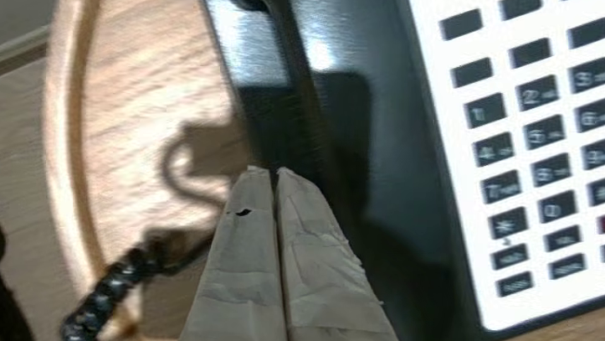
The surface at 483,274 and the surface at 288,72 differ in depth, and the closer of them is the surface at 288,72.
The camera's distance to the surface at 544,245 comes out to 233 millimetres.
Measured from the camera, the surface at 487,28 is 212 millimetres away.
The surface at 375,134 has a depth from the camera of 207 millimetres.
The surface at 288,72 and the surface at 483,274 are 114 millimetres apart.
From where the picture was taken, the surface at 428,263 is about 219 millimetres away.
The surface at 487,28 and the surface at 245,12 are 88 millimetres apart.
